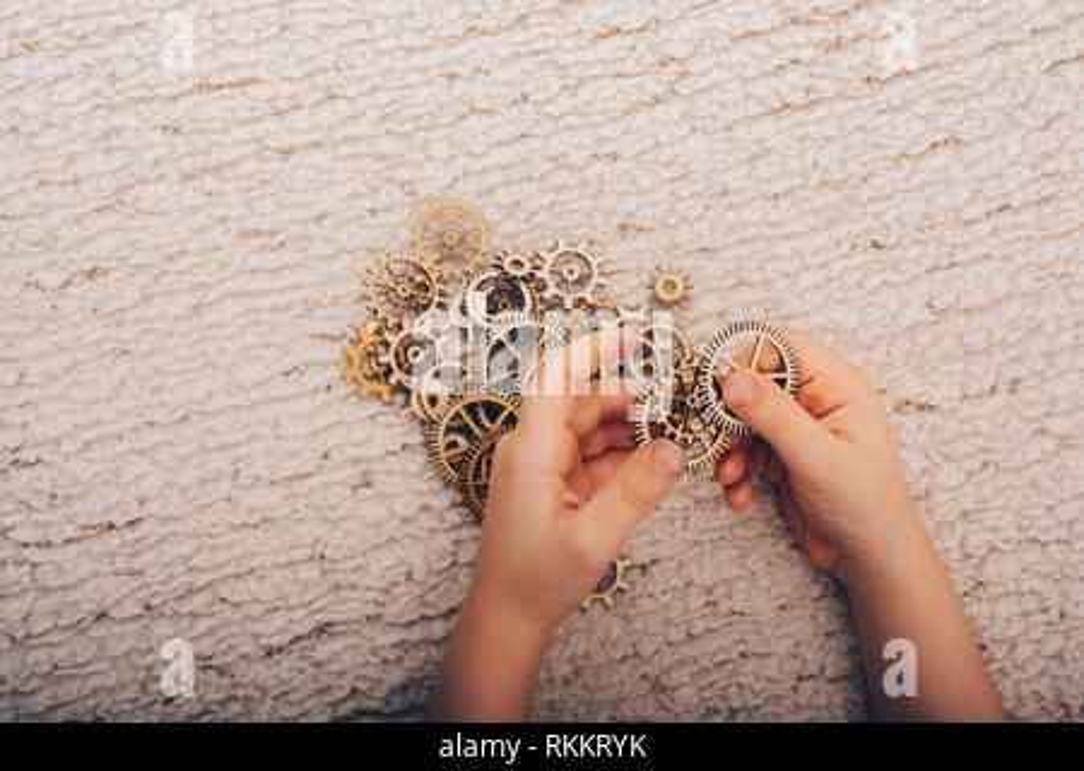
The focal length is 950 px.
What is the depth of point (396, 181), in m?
0.351
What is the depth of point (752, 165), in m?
0.356
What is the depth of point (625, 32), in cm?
36.0
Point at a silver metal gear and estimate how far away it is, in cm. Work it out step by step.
Pixel: (680, 418)
Endpoints: (656, 379), (714, 463)
Apparent size = √((714 − 656)² + (463 − 379)²) = 102 px
Physical size ≈ 3.4 cm
Depth = focal length × physical size ÷ apparent size = 950 × 3.4 ÷ 102 = 31.7 cm
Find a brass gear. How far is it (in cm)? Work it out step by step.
Pixel: (731, 360)
Endpoints: (707, 413), (776, 328)
Apparent size = √((776 − 707)² + (413 − 328)²) = 109 px
Physical size ≈ 3.5 cm
Depth = focal length × physical size ÷ apparent size = 950 × 3.5 ÷ 109 = 30.5 cm
